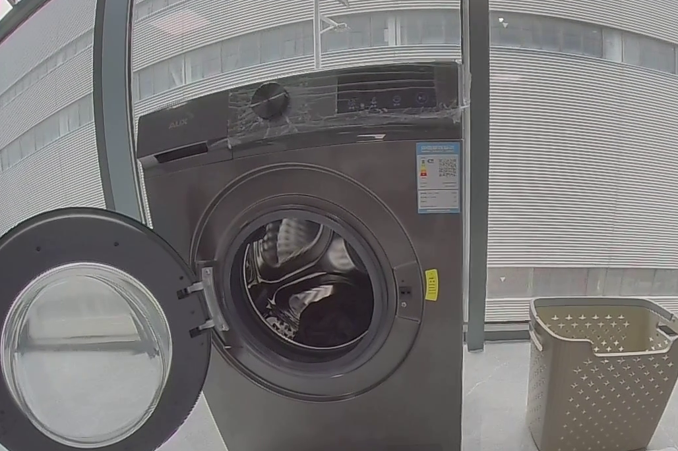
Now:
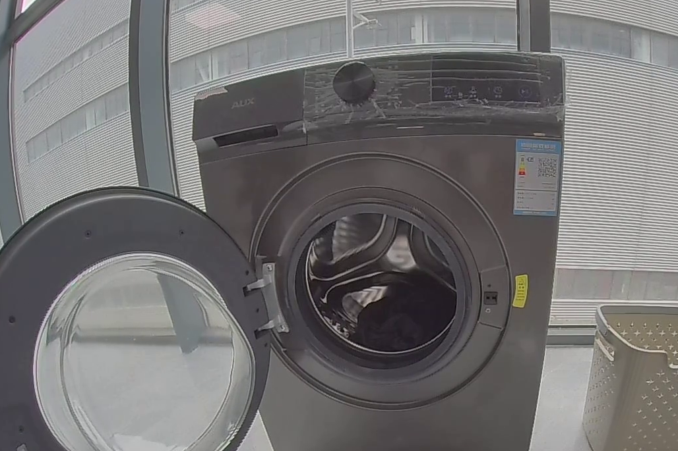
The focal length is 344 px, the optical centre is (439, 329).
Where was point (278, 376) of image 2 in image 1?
[220, 373]
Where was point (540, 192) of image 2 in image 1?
[442, 191]
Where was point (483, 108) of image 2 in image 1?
[384, 116]
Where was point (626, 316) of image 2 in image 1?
[562, 308]
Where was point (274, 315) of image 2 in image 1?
[214, 315]
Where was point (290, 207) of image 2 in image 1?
[222, 216]
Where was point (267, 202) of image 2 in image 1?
[202, 212]
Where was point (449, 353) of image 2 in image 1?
[373, 346]
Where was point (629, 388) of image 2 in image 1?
[558, 376]
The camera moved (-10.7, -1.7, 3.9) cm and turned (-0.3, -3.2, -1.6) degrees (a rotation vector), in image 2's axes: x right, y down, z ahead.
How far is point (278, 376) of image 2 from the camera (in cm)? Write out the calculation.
Same point in image 1: (220, 373)
Lens distortion: too large to triangulate
Depth: about 65.0 cm
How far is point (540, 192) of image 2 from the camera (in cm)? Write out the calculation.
Same point in image 1: (442, 191)
Lens distortion: too large to triangulate
Depth: about 47.4 cm
